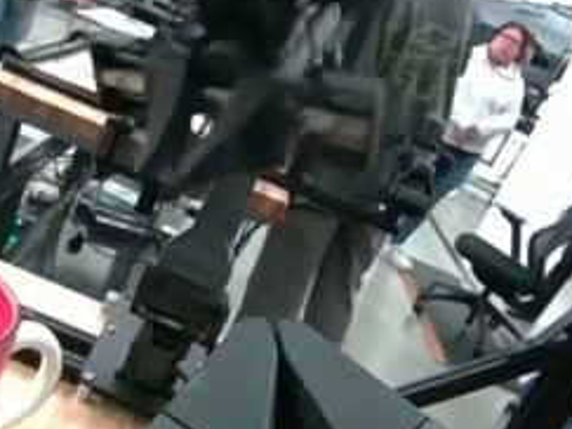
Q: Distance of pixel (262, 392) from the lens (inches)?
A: 3.1 inches
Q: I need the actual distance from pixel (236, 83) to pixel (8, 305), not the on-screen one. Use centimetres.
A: 19.6 centimetres
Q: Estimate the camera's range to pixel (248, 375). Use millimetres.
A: 83 millimetres
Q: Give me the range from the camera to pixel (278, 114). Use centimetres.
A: 46.0 centimetres
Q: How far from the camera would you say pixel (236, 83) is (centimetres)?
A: 45.3 centimetres
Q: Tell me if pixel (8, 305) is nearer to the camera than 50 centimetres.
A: Yep
